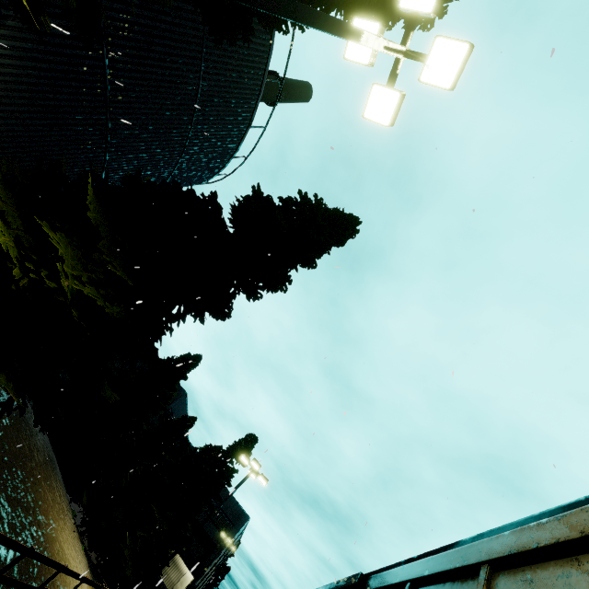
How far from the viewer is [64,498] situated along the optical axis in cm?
1919

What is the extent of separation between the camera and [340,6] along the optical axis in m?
8.94

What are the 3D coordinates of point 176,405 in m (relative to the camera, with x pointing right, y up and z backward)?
(-16.77, -15.72, -41.75)

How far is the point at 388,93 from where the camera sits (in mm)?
6031

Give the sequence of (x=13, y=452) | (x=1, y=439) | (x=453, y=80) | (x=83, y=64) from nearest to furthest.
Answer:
(x=453, y=80) → (x=83, y=64) → (x=1, y=439) → (x=13, y=452)

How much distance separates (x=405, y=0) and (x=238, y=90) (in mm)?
8162

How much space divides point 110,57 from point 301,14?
7636 mm

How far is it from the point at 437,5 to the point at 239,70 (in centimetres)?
831

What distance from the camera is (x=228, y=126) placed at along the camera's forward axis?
12.8 metres

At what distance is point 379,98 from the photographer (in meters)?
6.18

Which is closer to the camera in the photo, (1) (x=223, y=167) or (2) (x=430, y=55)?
(2) (x=430, y=55)

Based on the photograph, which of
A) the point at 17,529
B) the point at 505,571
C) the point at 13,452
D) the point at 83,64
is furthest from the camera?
the point at 13,452

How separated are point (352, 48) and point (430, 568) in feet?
28.0

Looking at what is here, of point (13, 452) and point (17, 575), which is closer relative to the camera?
point (17, 575)

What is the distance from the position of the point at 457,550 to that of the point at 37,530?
15477 mm

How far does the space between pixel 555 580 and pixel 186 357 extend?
33999mm

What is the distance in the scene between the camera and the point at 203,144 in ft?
42.3

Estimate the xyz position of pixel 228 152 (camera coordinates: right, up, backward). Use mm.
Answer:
(-3242, 7005, -14508)

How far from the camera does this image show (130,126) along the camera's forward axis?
32.8ft

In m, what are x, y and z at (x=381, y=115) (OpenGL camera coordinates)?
(1.86, 3.82, -6.29)

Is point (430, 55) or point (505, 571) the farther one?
point (430, 55)

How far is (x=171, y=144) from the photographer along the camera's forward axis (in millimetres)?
11781

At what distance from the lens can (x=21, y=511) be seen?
1042 cm
